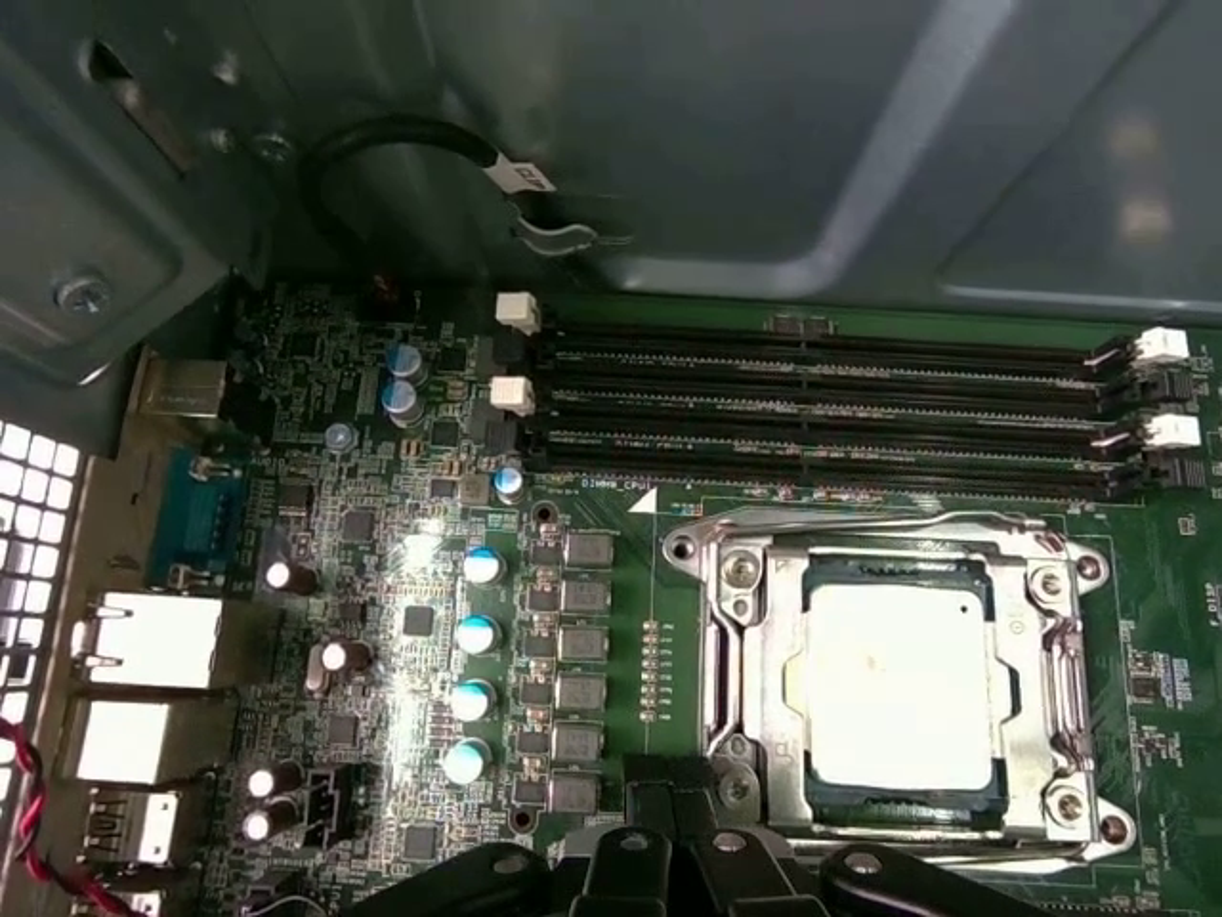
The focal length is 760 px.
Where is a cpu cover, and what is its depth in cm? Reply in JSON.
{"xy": [762, 671], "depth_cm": 16.2}
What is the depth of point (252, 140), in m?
0.14
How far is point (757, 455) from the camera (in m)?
0.18
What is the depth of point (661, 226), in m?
0.17
